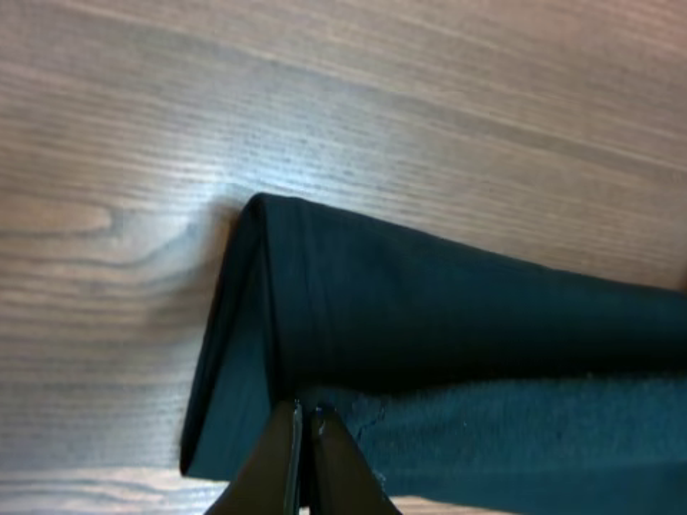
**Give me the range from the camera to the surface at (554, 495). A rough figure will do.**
approx. 13 inches

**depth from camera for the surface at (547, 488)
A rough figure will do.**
approx. 13 inches

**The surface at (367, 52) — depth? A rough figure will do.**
approx. 10 inches

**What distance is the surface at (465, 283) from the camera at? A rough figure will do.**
approx. 11 inches

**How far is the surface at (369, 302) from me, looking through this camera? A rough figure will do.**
approx. 10 inches

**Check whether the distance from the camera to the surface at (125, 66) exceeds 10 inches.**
no

